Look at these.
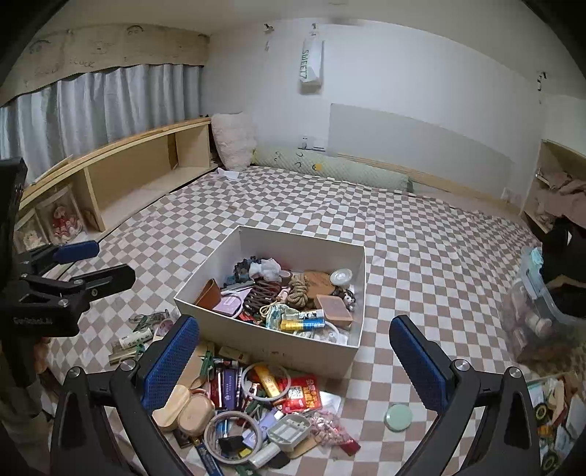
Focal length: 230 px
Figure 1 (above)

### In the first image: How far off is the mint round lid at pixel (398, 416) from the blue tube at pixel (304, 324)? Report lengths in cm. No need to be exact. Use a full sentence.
The distance of the blue tube at pixel (304, 324) from the mint round lid at pixel (398, 416) is about 24cm.

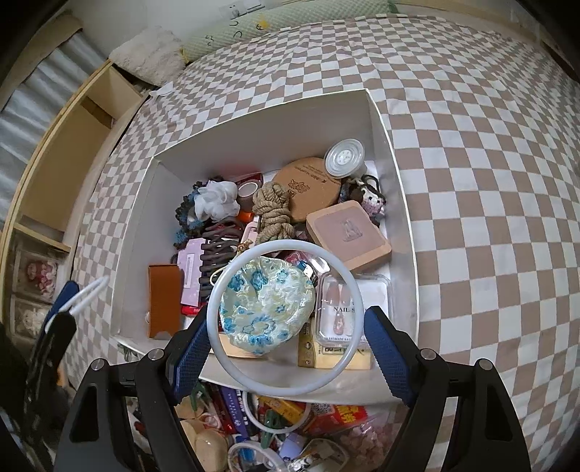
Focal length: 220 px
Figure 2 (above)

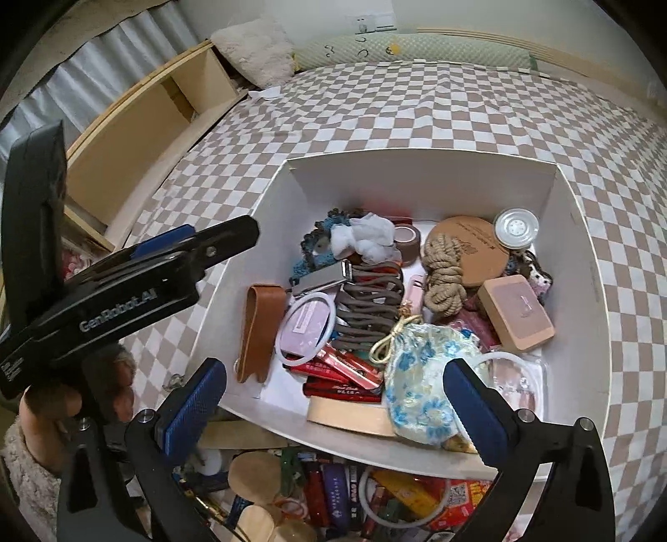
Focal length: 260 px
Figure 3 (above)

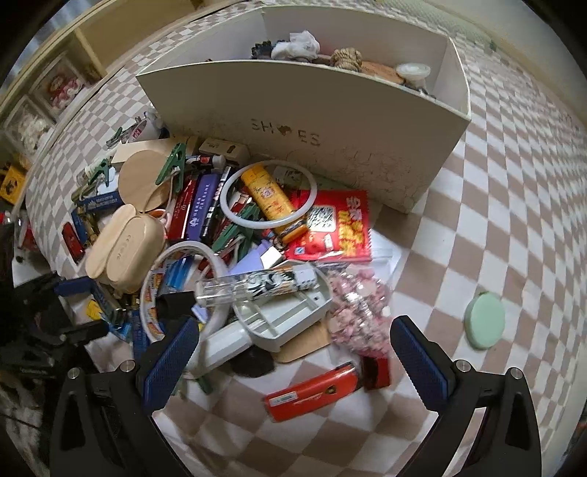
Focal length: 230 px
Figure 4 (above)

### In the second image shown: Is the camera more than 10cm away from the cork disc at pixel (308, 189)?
Yes

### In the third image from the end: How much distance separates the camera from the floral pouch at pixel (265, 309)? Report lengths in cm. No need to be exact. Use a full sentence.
Looking through the camera, the floral pouch at pixel (265, 309) is about 20cm away.

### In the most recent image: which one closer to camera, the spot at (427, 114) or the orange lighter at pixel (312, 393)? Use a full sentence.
Of the spot at (427, 114) and the orange lighter at pixel (312, 393), the camera is closer to the spot at (427, 114).

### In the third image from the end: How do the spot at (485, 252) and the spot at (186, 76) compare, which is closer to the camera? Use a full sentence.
Of the spot at (485, 252) and the spot at (186, 76), nearest the camera position is the spot at (485, 252).

